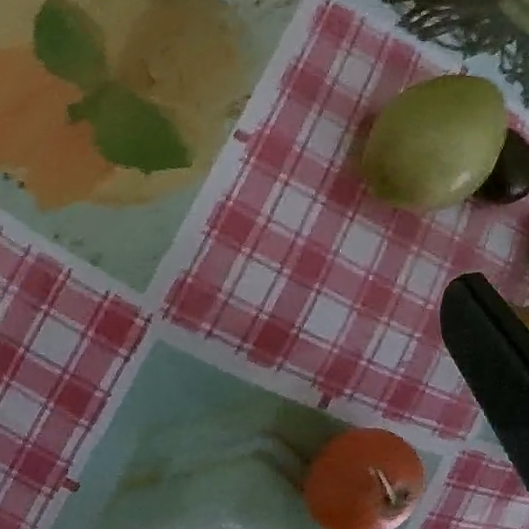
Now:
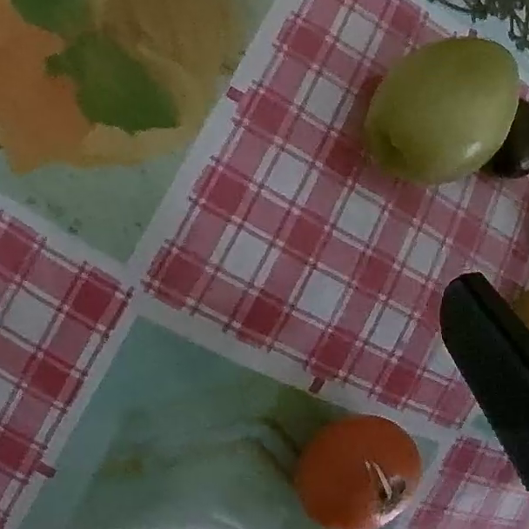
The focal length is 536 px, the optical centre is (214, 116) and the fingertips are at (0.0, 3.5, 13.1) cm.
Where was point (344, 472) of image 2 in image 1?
[349, 479]
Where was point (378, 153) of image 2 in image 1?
[376, 185]
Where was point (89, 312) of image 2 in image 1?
[111, 338]
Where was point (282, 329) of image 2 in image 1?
[290, 350]
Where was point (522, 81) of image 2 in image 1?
[511, 112]
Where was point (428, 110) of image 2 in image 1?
[421, 144]
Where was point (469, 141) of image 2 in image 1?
[459, 171]
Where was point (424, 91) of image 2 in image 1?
[417, 126]
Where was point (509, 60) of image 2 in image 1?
[497, 94]
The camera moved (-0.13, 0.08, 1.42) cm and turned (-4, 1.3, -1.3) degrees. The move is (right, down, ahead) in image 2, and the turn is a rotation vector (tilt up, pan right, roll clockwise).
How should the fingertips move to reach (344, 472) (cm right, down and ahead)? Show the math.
In image 1: (349, 479)
Lens distortion: too large to triangulate
Depth ≈ 11.4 cm
Right of the camera ≈ 3.4 cm
Down from the camera ≈ 9.3 cm
From the fingertips = (right, down, depth) - fingertips = (3.4, 9.3, 11.4) - (0.0, 3.5, 13.1) = (3.4, 5.8, -1.7) cm
Is that point where the fingertips would close? no
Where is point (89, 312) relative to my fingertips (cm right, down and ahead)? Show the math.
In image 1: (111, 338)
Lens distortion: too large to triangulate
Depth ≈ 13.7 cm
Right of the camera ≈ -3.4 cm
Down from the camera ≈ 5.4 cm
From the fingertips = (right, down, depth) - fingertips = (-3.4, 5.4, 13.7) - (0.0, 3.5, 13.1) = (-3.4, 1.9, 0.6) cm
Is that point where the fingertips would close? no
